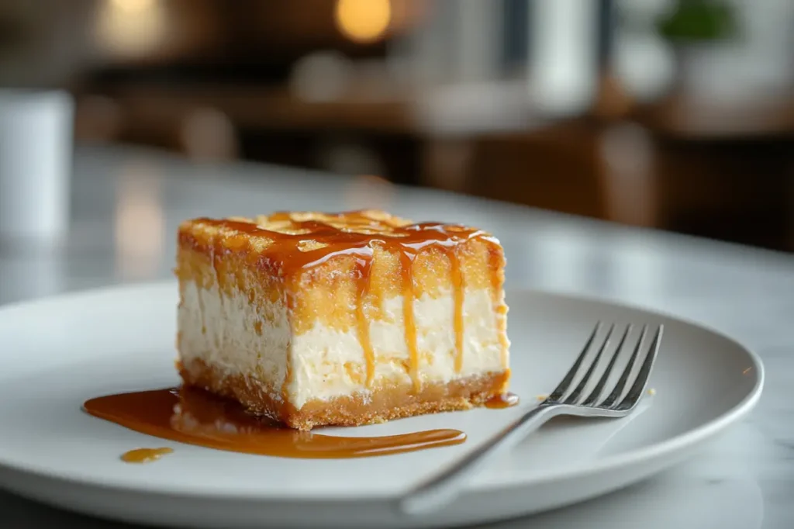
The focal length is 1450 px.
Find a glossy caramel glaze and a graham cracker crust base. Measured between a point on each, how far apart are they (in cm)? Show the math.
Glossy caramel glaze: at (245, 429), depth: about 37.4 cm
Graham cracker crust base: at (353, 402), depth: about 39.2 cm
Offset across the image: about 2.8 cm
Depth offset = 39.2 - 37.4 = 1.8 cm
Distance = sqrt(offset across the image^2 + depth offset^2) = sqrt(2.8^2 + 1.8^2) = 3.3 cm
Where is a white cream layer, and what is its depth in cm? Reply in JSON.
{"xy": [336, 347], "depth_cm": 39.0}
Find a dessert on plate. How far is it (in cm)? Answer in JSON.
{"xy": [342, 316], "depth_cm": 38.9}
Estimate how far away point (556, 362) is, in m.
0.43
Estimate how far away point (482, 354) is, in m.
0.41
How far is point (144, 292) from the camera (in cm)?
47.9
